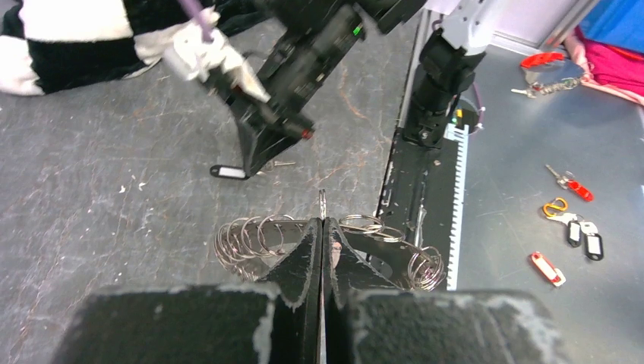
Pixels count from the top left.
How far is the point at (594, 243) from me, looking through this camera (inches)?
20.2 inches

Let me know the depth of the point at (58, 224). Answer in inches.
16.3 inches

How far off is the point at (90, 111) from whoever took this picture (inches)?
19.7 inches

